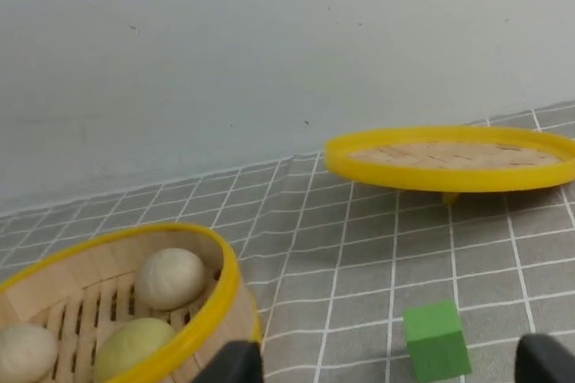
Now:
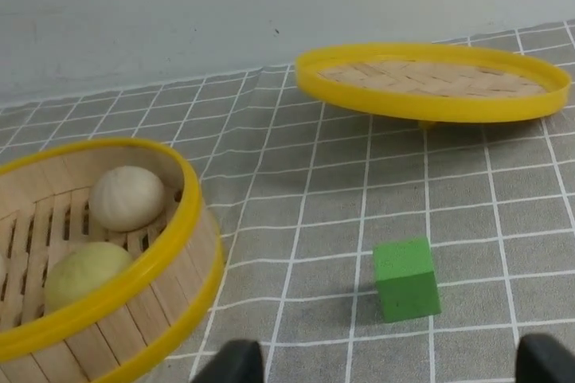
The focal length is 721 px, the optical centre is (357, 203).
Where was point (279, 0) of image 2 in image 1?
[308, 93]
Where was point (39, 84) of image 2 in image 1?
[86, 183]
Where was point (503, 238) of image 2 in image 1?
[529, 299]
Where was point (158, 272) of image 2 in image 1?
[200, 343]
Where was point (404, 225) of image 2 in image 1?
[432, 292]
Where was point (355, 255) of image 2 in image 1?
[386, 322]
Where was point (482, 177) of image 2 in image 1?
[506, 245]
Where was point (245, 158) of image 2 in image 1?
[280, 238]
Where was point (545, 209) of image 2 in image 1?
[569, 270]
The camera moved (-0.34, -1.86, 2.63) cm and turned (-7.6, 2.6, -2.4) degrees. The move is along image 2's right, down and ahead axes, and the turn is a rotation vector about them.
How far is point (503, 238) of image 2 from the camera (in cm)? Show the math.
Match in image 1: (529, 299)
Lens distortion: small
With the camera's turn undone = (529, 299) rotated by (7.6, -2.6, 2.4) degrees = (491, 209)
Shift in y = 209 - 238 = -29 px
Pixels from centre = 209 - 203 = 6 px
Depth = (focal length * move down - pixels from centre * move ahead) / shift = (721 * (-1.86) - 6 * 2.63) / (-29) = (-1341.06 - 15.78) / (-29) = -1356.84 / (-29) = 46.8 cm
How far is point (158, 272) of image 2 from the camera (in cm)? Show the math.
Match in image 1: (200, 343)
Lens distortion: small
With the camera's turn undone = (200, 343) rotated by (7.6, -2.6, 2.4) degrees = (164, 239)
Shift in y = 239 - 272 = -33 px
Pixels from centre = 239 - 203 = 36 px
Depth = (focal length * move down - pixels from centre * move ahead) / shift = (721 * (-1.86) - 36 * 2.63) / (-33) = (-1341.06 - 94.68) / (-33) = -1435.74 / (-33) = 43.5 cm
